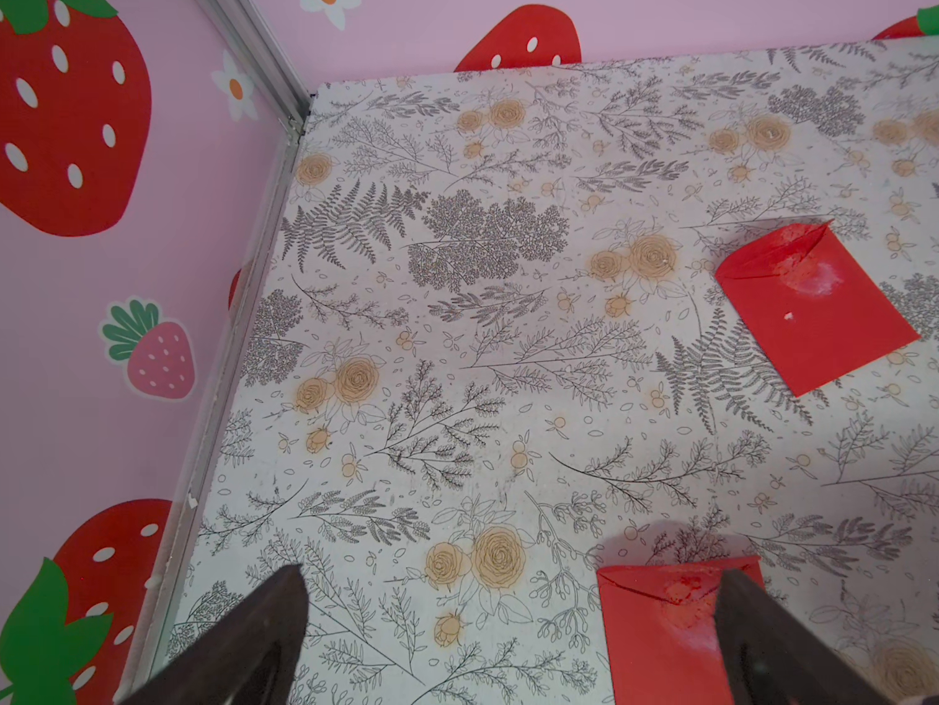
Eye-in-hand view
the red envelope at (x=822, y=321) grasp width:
10.1 centimetres
